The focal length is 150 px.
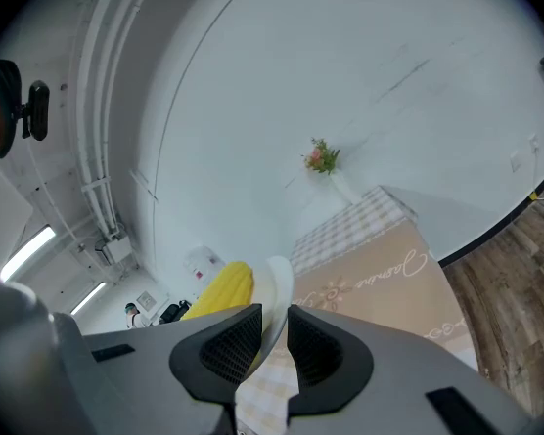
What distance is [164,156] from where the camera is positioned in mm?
1190

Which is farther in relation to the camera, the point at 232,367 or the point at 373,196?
the point at 373,196

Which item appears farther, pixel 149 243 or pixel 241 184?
pixel 149 243

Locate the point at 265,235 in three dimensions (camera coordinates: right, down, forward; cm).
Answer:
(-4.9, 13.2, 110.7)

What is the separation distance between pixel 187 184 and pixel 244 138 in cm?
71.4

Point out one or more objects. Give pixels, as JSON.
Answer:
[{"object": "corn", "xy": [220, 287]}]

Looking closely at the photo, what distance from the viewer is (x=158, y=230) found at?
77.55 inches

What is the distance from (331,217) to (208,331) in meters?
0.857

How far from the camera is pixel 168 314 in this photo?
1762 millimetres

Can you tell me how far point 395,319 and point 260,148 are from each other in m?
0.908

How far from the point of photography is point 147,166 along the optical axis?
138.4 centimetres

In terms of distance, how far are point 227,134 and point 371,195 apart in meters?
0.884

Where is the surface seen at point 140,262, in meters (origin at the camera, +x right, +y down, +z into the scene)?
(-4.299, 1.356, 3.793)

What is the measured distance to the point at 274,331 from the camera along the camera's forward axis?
0.316ft

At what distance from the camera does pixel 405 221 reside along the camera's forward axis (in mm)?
331

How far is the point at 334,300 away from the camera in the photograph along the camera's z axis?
33.4 cm

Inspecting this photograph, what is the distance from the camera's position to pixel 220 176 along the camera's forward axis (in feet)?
3.378

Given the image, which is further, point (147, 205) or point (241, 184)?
point (147, 205)
